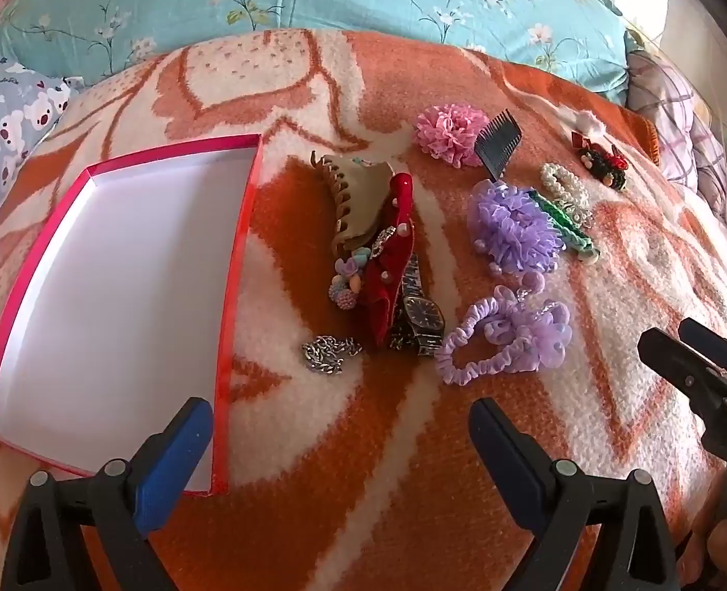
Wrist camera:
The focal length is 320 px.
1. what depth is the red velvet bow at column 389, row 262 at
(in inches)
7.3 inches
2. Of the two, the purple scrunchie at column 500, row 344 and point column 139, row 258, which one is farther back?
point column 139, row 258
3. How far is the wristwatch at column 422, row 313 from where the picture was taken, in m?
0.196 meters
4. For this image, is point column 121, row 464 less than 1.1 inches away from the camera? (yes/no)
no
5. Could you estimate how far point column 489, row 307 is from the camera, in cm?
17.7 centimeters
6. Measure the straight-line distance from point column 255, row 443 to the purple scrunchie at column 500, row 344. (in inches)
5.7 inches
